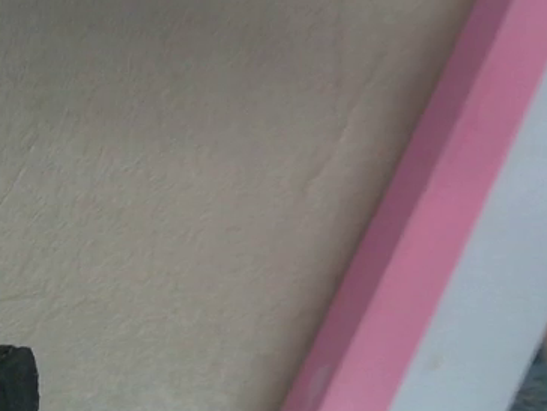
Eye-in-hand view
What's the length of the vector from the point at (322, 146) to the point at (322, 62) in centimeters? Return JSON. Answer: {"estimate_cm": 2.4}
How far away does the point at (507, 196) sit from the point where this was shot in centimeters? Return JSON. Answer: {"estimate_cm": 18.9}
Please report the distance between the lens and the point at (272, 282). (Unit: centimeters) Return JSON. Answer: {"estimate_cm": 17.0}
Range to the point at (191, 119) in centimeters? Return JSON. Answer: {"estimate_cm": 15.7}
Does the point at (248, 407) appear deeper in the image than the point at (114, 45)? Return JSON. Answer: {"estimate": true}
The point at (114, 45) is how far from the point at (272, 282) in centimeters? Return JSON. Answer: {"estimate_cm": 7.7}
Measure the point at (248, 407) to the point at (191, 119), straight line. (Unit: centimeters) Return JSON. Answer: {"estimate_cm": 8.3}
